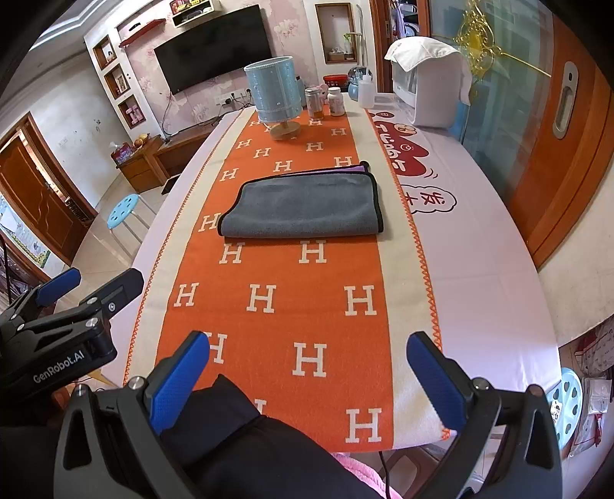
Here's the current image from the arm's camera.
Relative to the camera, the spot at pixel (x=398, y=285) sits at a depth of 33.1 cm.
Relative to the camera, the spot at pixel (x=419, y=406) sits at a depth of 23.3 cm.
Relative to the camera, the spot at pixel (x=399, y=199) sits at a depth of 42.4 cm.
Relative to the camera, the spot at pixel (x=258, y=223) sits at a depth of 41.2 cm.
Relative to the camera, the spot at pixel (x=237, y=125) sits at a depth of 78.3 cm.
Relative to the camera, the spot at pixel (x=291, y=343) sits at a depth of 31.0 cm.
